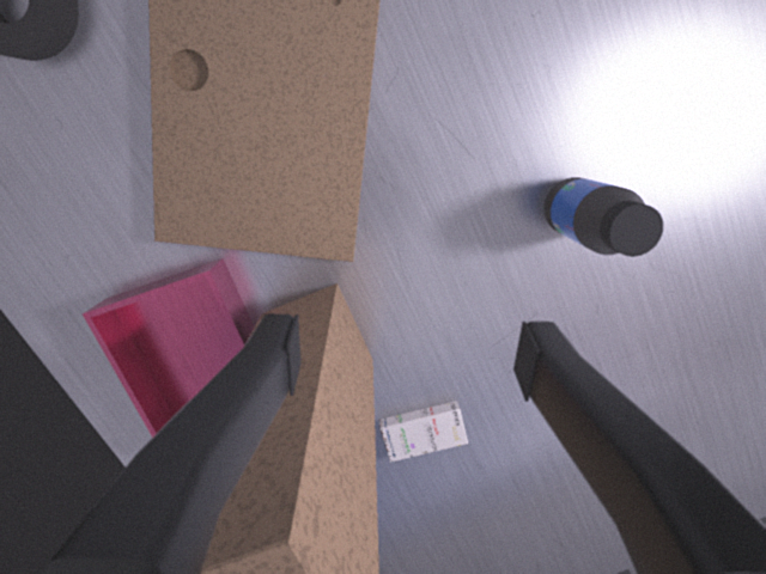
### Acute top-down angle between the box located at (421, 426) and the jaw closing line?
around 16 degrees

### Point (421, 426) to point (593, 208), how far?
around 212 millimeters

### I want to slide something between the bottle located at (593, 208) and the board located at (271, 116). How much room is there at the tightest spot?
around 134 millimeters

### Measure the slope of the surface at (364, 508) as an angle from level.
around 90 degrees

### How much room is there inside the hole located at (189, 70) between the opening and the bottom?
around 7 millimeters

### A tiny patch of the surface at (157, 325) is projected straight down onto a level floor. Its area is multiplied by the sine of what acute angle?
around 90 degrees

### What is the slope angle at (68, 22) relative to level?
around 90 degrees

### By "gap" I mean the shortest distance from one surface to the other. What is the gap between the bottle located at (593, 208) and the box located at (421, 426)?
around 156 millimeters

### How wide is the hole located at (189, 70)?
around 24 millimeters

